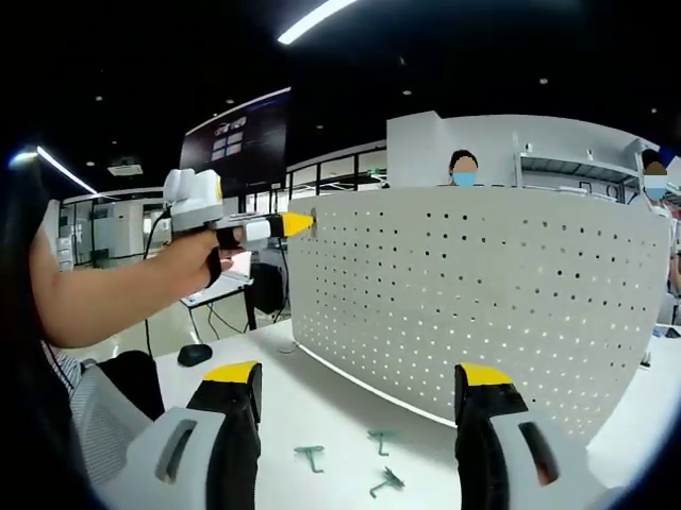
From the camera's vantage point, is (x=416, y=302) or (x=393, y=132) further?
(x=393, y=132)

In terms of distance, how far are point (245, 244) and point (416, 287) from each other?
0.768 feet

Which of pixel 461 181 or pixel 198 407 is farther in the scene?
pixel 461 181

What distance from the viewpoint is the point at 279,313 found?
267.6cm

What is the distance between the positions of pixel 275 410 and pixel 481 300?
0.377 m

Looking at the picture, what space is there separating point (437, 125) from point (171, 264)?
120.62 inches

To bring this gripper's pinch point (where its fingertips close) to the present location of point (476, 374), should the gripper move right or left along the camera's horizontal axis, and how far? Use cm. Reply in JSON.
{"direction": "right", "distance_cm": 4.6}

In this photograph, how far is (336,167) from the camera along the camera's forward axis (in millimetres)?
4384

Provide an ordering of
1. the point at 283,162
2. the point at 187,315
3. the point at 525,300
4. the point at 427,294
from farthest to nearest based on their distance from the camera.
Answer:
the point at 187,315
the point at 283,162
the point at 427,294
the point at 525,300

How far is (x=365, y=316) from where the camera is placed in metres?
0.381

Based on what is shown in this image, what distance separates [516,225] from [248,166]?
2.302 ft

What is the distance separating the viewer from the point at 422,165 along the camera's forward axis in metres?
2.591

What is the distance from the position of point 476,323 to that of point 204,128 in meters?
1.061

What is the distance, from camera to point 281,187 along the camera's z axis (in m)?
0.590

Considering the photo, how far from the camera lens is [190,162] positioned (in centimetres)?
68.4

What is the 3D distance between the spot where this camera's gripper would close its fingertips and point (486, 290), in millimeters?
191

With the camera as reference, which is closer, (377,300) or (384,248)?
(384,248)

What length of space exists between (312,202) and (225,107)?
2.946 m

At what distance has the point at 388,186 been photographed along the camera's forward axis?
2811 millimetres

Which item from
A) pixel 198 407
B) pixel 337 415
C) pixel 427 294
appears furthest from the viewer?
pixel 337 415

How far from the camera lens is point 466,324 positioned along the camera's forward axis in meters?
0.262

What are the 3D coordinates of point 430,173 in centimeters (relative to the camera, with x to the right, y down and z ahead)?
(95.7, -109.7, 254.9)

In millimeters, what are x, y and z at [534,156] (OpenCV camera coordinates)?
(1636, -949, 1375)

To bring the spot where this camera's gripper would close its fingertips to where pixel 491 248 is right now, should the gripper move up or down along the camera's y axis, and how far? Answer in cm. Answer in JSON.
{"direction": "up", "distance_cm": 7.1}

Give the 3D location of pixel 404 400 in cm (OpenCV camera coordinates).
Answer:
(9.1, 24.9, 34.1)

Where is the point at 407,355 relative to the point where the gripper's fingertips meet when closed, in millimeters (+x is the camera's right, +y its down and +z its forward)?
(74, 95, 203)

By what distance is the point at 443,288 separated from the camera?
0.281 meters
